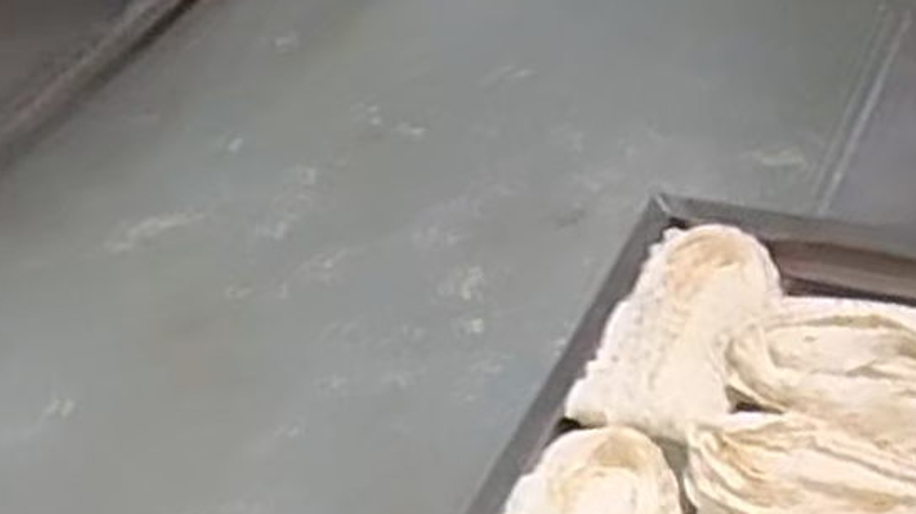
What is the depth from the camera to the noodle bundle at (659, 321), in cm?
73.4
